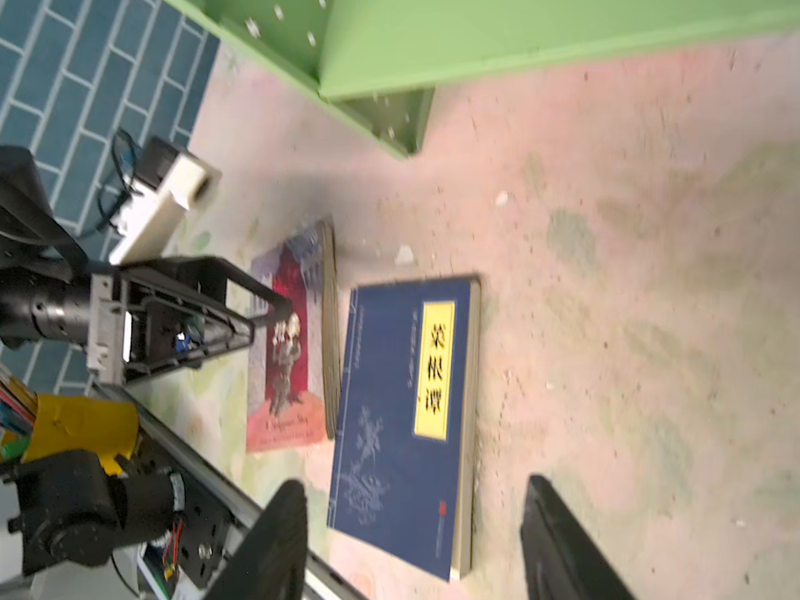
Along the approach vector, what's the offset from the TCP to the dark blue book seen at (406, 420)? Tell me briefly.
19.8 centimeters forward.

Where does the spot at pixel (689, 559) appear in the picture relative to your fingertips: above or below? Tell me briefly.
The spot at pixel (689, 559) appears below the fingertips in the picture.

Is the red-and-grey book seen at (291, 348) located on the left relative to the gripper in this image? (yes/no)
yes

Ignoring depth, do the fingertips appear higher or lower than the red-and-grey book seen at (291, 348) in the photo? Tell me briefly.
In the photo, the fingertips appear lower than the red-and-grey book seen at (291, 348).

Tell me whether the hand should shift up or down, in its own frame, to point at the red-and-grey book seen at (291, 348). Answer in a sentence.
Move the gripper down.

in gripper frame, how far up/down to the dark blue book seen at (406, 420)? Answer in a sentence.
Shift 19.0 centimeters down.

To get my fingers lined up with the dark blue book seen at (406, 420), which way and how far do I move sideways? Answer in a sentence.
It comes to 0.4 centimeters right.

